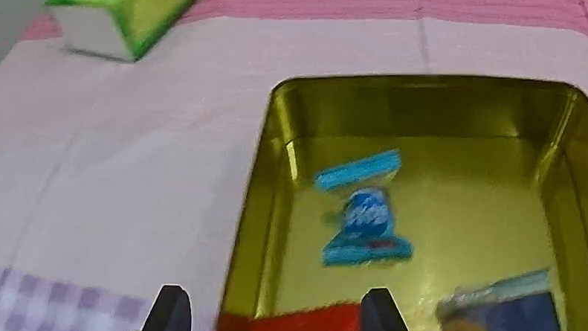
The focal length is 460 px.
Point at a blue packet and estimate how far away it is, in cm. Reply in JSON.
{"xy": [367, 237], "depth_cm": 21.8}
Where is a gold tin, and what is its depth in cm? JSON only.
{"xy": [508, 183], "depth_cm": 23.6}
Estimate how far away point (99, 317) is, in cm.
23.0
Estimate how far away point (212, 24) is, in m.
0.379
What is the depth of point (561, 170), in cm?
23.3
